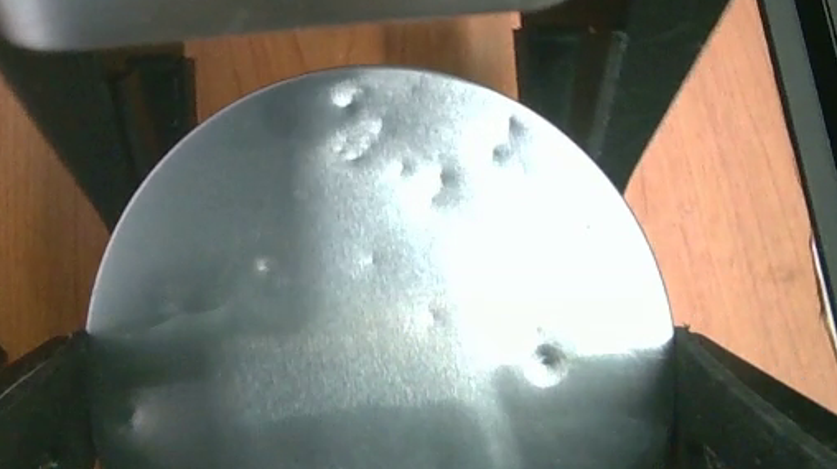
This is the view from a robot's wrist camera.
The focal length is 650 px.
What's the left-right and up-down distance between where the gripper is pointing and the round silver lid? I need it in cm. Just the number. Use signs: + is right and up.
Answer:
0.0, 1.3
